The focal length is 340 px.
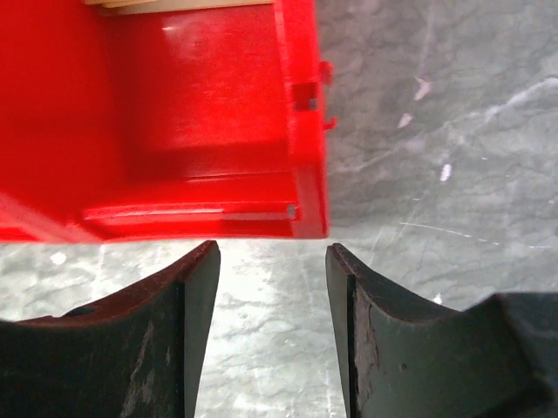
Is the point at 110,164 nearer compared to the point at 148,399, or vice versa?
the point at 148,399

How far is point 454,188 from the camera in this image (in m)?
0.164

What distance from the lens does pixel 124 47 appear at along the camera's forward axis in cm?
16.8

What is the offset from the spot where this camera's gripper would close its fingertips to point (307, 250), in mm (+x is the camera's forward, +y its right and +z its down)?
(34, 15, 7)

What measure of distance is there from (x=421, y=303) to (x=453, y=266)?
4.35 inches

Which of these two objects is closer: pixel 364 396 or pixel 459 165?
pixel 364 396

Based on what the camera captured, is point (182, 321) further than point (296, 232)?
No

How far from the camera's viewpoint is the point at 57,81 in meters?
0.139

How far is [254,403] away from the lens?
0.214 metres

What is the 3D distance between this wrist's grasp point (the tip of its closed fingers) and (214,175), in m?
0.056

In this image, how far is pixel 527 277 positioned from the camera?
0.555ft

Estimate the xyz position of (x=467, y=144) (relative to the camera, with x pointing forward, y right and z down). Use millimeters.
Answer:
(158, 85, -29)

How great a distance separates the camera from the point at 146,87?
17.2 cm

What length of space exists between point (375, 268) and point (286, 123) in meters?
0.088

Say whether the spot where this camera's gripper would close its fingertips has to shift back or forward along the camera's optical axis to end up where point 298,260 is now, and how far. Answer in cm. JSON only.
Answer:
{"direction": "forward", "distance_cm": 3.6}

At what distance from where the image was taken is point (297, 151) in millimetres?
100

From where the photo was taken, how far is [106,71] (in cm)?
16.8

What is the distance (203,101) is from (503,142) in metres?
0.143

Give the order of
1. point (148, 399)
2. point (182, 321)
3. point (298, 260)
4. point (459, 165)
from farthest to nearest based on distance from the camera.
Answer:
point (298, 260) > point (459, 165) > point (182, 321) > point (148, 399)

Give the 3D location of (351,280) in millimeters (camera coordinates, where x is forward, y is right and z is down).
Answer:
(98, 19, 21)

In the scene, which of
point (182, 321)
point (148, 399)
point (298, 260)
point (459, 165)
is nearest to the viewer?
point (148, 399)

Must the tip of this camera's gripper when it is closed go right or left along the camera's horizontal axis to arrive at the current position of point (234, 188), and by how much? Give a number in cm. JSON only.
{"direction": "left", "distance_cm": 1.9}

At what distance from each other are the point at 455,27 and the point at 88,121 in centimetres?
16.9

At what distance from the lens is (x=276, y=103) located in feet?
0.543

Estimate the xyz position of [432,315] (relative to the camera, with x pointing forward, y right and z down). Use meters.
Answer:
(0.067, 0.029, 0.021)

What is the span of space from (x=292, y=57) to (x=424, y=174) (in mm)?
102

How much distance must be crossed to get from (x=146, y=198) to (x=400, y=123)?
11.9 centimetres
